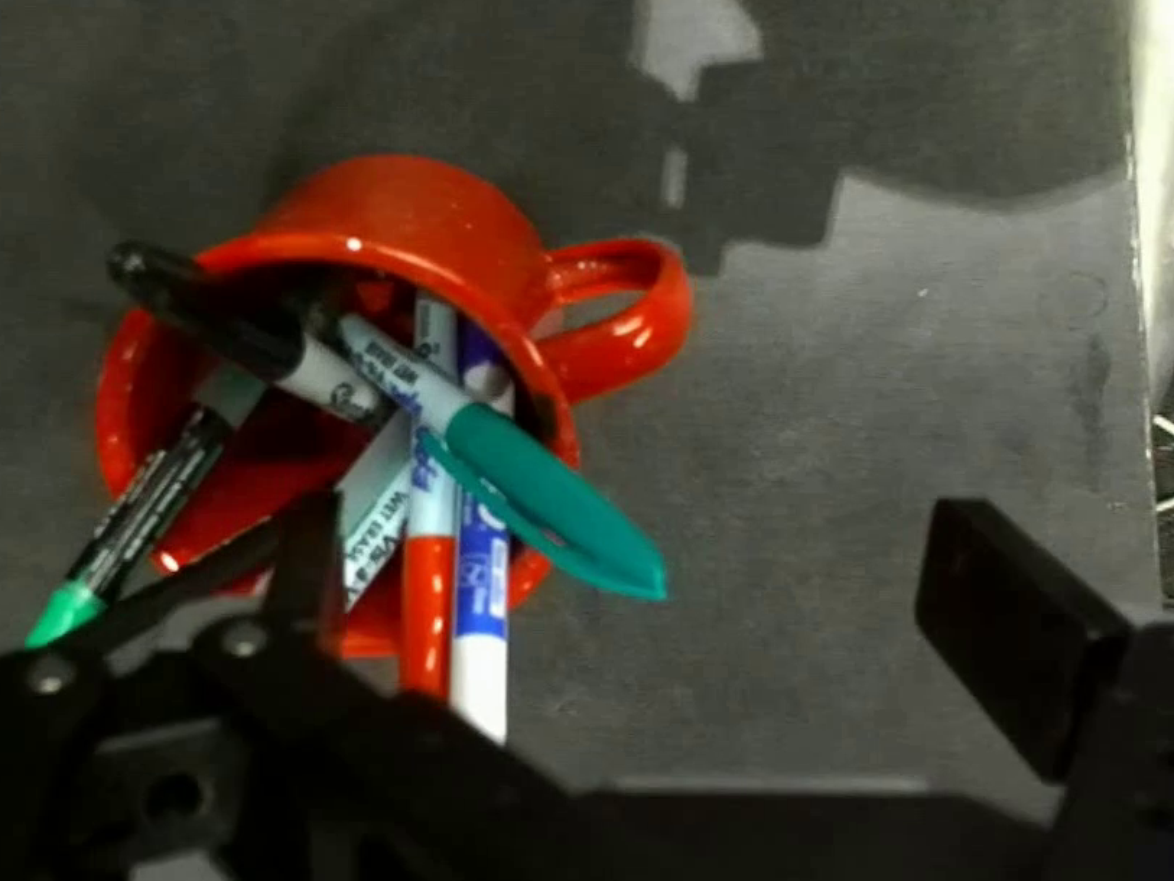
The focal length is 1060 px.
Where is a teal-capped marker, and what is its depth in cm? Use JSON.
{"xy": [514, 462], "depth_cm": 17.0}
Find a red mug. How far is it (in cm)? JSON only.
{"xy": [436, 234], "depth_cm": 18.7}
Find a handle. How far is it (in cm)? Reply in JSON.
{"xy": [604, 354], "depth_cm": 19.0}
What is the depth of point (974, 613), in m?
0.147
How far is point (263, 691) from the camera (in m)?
0.105
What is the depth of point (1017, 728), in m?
0.136
